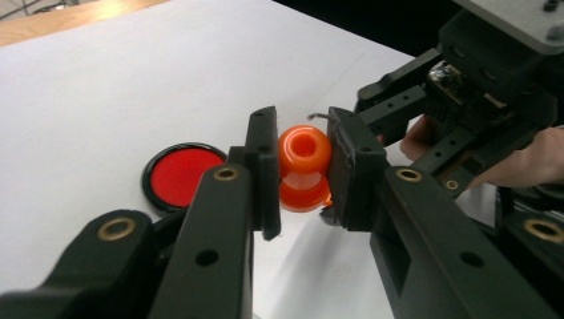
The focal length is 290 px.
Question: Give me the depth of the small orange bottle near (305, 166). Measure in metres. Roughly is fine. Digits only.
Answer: 0.10

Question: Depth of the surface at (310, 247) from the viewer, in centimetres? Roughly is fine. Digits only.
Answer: 20

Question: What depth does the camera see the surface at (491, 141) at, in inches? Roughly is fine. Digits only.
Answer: 6

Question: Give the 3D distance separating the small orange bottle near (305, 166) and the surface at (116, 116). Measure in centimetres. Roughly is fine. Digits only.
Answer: 23

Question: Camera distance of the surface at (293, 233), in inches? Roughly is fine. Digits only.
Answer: 8

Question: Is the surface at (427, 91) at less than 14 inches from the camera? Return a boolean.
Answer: True

